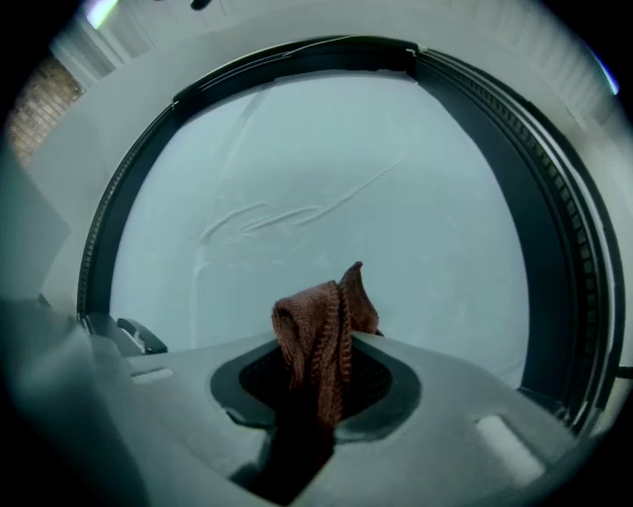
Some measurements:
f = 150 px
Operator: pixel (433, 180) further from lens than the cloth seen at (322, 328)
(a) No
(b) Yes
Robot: (b)
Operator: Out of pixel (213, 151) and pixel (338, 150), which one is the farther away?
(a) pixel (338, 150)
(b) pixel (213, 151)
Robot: (b)
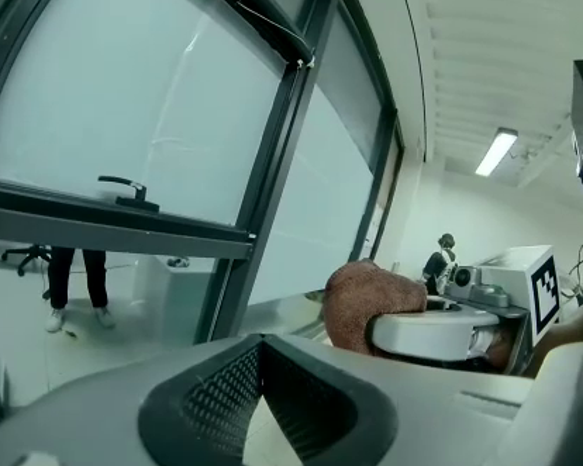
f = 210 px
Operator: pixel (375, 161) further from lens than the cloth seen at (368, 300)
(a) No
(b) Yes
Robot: (b)
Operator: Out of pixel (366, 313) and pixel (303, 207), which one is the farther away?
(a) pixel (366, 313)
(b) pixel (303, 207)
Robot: (b)
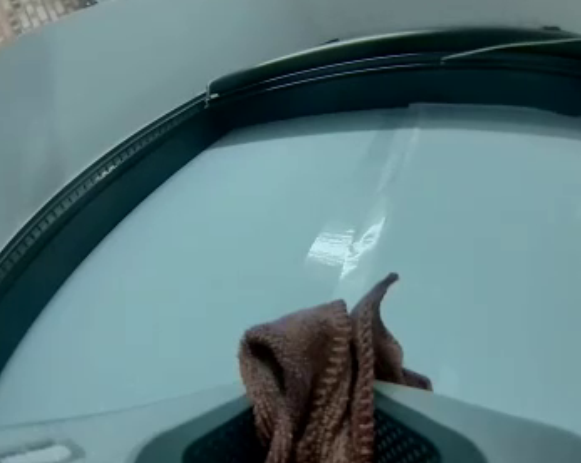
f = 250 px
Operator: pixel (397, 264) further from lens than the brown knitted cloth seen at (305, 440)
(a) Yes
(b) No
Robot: (a)
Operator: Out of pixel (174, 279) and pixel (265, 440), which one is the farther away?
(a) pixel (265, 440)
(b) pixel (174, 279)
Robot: (b)
